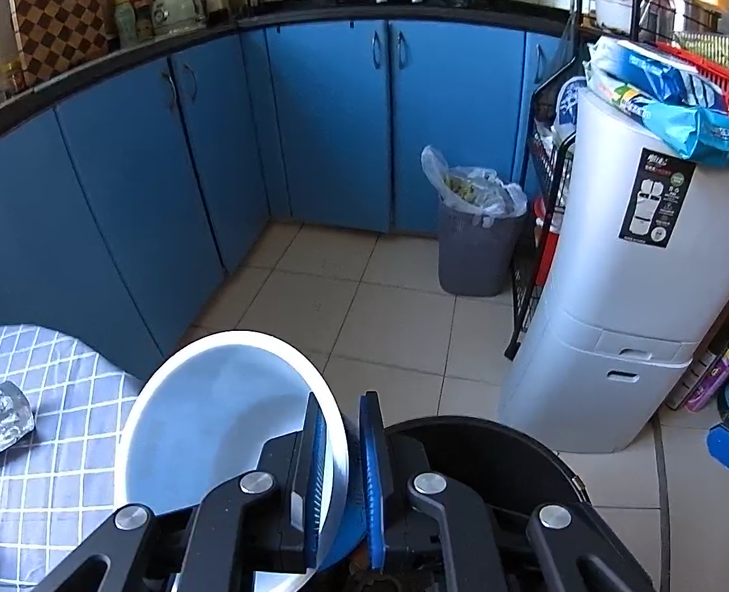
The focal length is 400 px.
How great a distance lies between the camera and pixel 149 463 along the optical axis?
11.5 centimetres

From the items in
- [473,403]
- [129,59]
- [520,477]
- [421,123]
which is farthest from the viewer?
[421,123]

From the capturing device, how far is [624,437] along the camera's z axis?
0.73 m

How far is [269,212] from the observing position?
56.20 inches

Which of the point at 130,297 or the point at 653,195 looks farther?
the point at 130,297

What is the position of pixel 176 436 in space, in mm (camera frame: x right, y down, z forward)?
(-66, 49, 124)

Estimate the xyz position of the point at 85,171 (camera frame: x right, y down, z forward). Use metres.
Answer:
(-0.534, -0.248, 0.616)

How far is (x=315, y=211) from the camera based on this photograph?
140.3 cm

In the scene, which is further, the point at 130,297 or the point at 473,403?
the point at 473,403

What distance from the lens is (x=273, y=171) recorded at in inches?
52.18

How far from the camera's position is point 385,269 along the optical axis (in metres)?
1.28

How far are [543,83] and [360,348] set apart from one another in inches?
33.50

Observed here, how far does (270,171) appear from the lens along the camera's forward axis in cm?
132.9

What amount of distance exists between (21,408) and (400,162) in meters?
1.16

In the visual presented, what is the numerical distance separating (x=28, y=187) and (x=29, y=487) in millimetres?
571

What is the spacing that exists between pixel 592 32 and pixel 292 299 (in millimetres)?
1127

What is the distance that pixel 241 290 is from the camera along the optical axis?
48.15 inches

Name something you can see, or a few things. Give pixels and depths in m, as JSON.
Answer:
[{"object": "plastic bag", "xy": [503, 199], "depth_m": 0.987}, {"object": "grey checked cloth", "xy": [36, 389], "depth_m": 0.230}, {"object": "blue cabinets", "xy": [330, 121], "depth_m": 1.153}, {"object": "white-and-blue plastic bowl", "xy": [226, 415], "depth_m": 0.137}]
